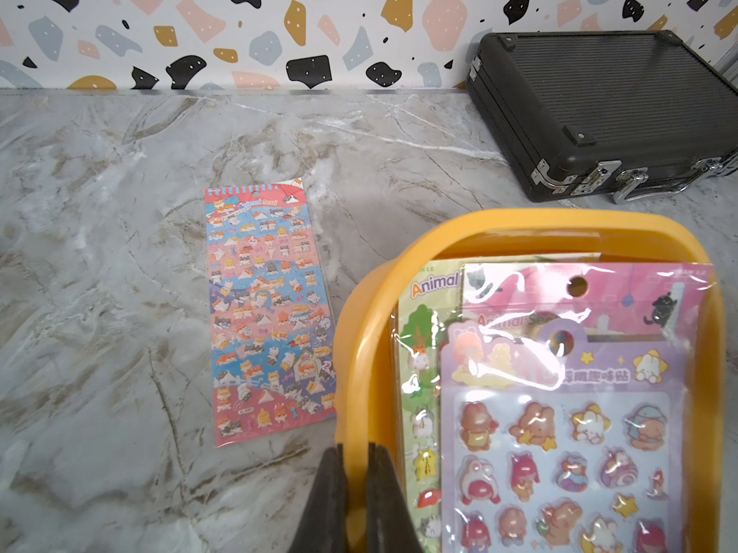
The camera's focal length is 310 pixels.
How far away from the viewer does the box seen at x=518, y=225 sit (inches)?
4.0 in
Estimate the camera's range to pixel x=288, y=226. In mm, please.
288 mm
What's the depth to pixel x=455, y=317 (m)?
0.116 m
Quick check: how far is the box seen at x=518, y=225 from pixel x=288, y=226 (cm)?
22.5 cm
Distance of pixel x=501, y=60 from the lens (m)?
0.365 m
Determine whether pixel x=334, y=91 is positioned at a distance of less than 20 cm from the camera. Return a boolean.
false
